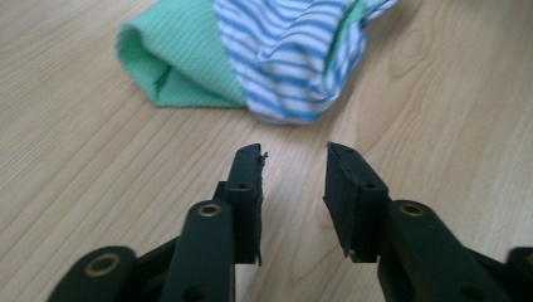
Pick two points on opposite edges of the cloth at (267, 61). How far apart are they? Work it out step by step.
Real span: about 13.2 cm
Edges: (121, 61), (357, 61)
Apparent span = 357 - 121 = 236 px
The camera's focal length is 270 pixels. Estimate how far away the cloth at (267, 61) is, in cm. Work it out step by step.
Distance = focal length * real span / apparent span = 270 * 13.2 / 236 = 15.1 cm
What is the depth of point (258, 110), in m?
0.145
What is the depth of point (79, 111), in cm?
16.1
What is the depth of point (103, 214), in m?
0.135
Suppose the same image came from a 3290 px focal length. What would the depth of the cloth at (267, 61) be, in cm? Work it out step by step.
Distance = focal length * real span / apparent span = 3290 * 13.2 / 236 = 184.0 cm
